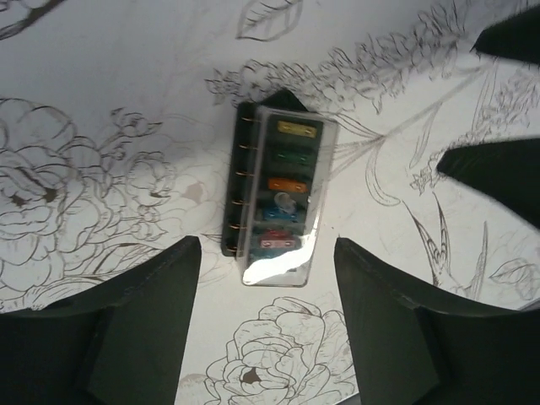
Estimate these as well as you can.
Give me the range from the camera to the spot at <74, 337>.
55mm
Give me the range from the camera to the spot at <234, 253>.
216mm
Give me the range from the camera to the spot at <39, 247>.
186mm
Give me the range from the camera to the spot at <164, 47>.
171mm
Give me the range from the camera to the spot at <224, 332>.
236mm
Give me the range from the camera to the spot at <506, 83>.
230mm
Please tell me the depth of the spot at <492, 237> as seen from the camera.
274mm
